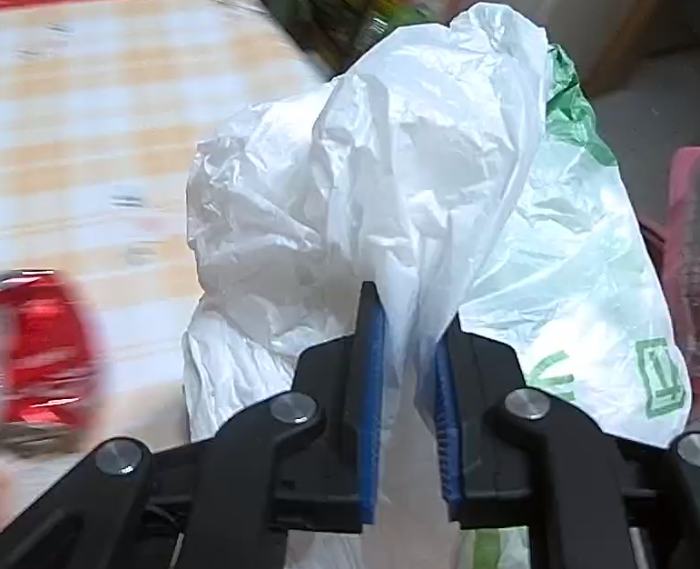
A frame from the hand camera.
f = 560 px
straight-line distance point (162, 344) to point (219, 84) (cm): 25
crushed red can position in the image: (44, 353)
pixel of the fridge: fridge not found
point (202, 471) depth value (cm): 7
